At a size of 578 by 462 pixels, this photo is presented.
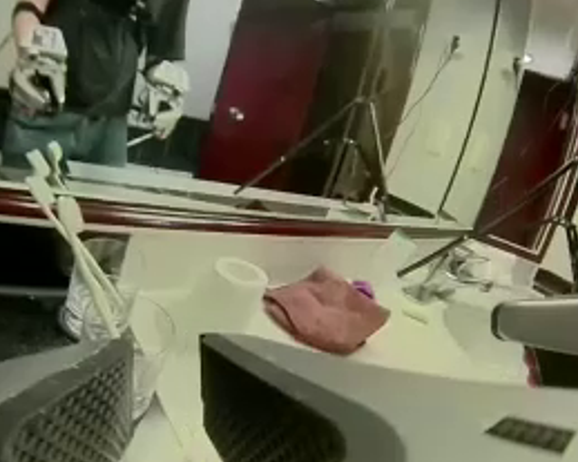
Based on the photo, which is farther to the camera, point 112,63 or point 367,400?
point 112,63

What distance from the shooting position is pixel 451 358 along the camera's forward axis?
25.03 inches

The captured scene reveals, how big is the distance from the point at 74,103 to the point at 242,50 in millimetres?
1266

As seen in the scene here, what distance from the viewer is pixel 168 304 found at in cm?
42.8

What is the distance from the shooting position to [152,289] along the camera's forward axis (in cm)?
44.3

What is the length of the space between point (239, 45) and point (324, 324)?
5.560 ft

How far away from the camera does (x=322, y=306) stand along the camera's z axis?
557 millimetres

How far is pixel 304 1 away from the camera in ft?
6.209

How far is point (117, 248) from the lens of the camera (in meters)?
0.373

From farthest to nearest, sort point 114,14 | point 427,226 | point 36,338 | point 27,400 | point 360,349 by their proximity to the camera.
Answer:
point 427,226, point 114,14, point 360,349, point 36,338, point 27,400

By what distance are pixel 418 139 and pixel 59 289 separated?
1.697 m

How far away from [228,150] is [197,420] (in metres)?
1.777

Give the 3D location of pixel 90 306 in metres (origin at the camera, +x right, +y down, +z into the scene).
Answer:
(-0.208, 0.092, 0.326)

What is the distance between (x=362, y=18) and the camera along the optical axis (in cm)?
201.3

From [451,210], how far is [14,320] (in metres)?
1.675

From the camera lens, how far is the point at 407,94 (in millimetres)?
1721

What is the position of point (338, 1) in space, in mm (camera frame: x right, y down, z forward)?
(435, -1529, 2077)

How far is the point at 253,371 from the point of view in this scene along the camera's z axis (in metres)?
0.086

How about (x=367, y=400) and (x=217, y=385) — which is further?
(x=217, y=385)

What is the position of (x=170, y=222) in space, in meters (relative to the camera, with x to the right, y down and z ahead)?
(-0.146, -0.009, 0.409)

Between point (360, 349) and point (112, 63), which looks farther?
point (112, 63)

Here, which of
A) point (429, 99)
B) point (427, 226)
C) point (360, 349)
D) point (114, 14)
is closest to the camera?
point (360, 349)

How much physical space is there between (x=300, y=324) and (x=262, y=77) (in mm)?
1739
